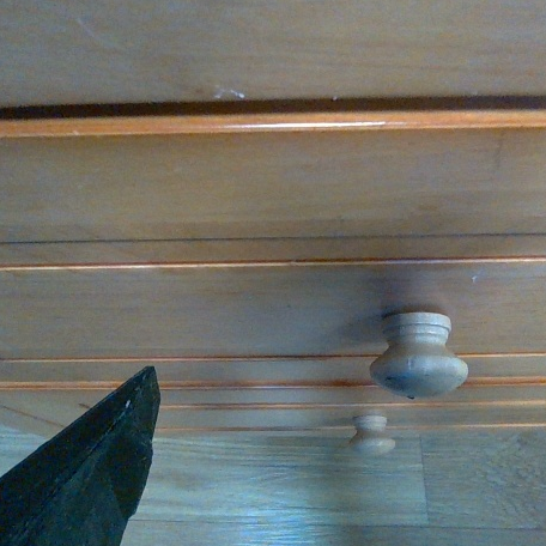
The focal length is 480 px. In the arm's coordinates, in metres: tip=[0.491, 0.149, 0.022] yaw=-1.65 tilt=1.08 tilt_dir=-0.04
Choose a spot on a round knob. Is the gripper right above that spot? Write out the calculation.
Round knob: pixel (419, 357)
Where the gripper would land: (338, 517)
Gap right in the image ≈ 0.017 m
Gap up in the image ≈ 0.006 m
Image right, in the arm's axes = (cos(yaw), sin(yaw)) = (cos(-1.65), sin(-1.65)) = (-0.079, -0.997)
Image up, in the arm's axes = (-sin(yaw), cos(yaw)) = (0.997, -0.079)
Move = gap right × image right + gap up × image up = 0.017 × (-0.079, -0.997) + 0.006 × (0.997, -0.079) = (0.005, -0.017) m
Target = tip + move = (0.491, 0.149) + (0.005, -0.017) = (0.496, 0.132) m
Length of the move = √(0.005² + (-0.017)²) = 0.018 m
Lined up (within 0.02 m)? 0.018 < 0.02, so yes
